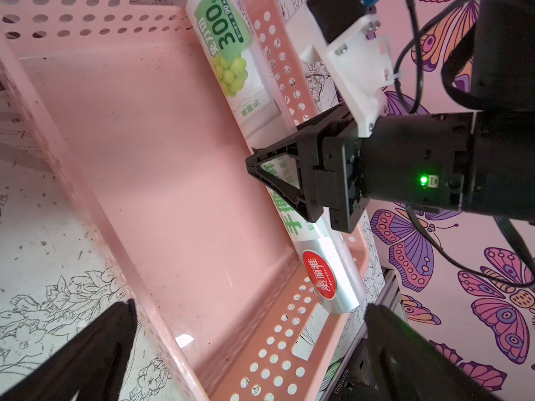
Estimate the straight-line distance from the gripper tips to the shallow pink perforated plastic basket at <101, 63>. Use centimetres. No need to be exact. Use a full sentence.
The gap from the gripper tips to the shallow pink perforated plastic basket at <101, 63> is around 22 cm.
